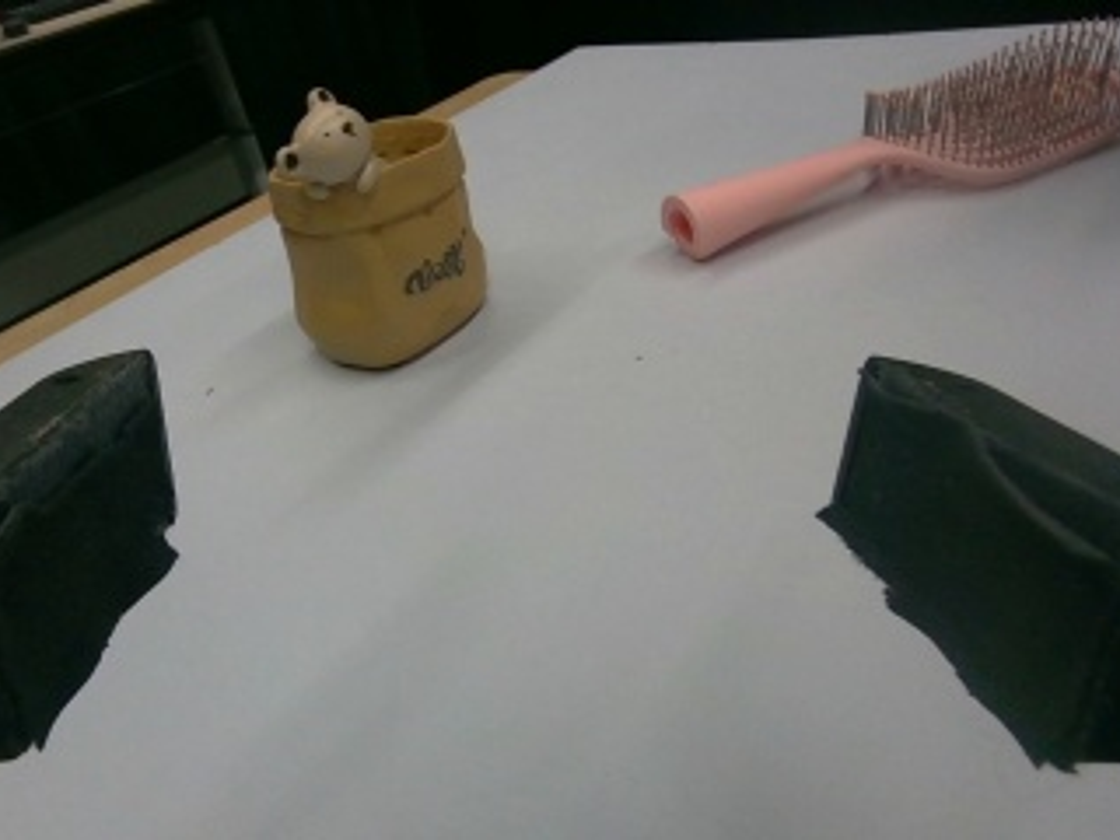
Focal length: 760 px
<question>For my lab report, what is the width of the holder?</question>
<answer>73 millimeters</answer>
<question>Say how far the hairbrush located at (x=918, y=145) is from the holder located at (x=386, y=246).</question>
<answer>245 millimeters</answer>
